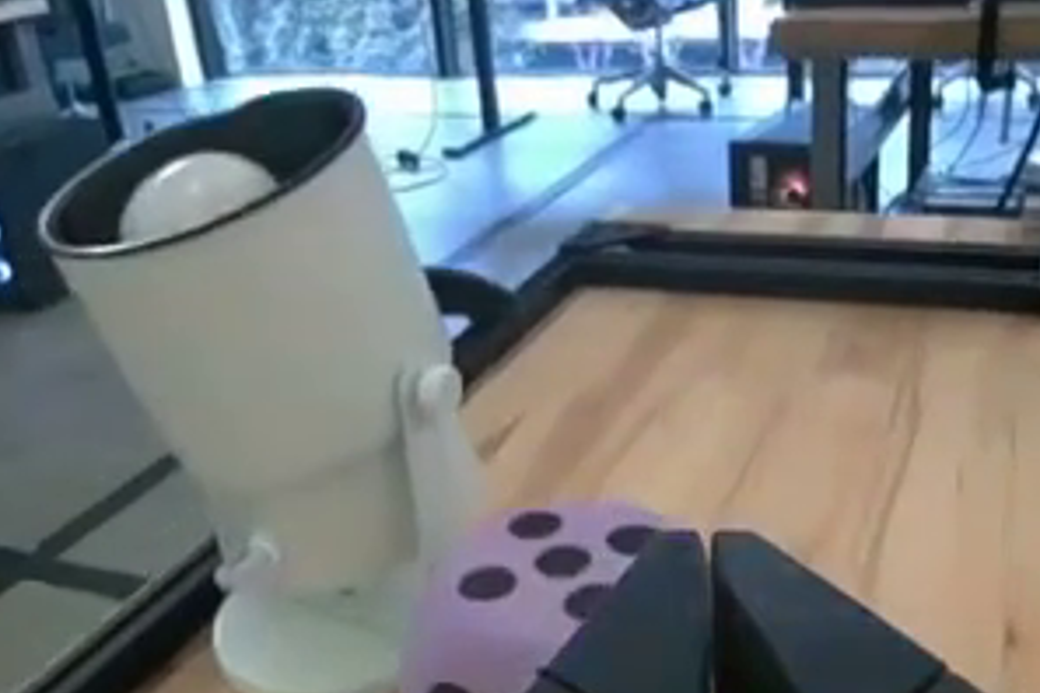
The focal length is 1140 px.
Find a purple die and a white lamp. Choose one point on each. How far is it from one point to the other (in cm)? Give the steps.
Purple die: pixel (530, 568), depth ~ 33.1 cm
White lamp: pixel (229, 243), depth ~ 32.2 cm
Gap in the image plane ~ 12.7 cm
Depth gap = 33.1 - 32.2 = 0.9 cm
Straight-line distance = sqrt(gap in the image plane**2 + depth gap**2) = sqrt(12.7**2 + 0.9**2) = 12.7 cm
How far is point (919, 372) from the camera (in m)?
0.621
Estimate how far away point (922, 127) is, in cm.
284.2
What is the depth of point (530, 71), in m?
5.006
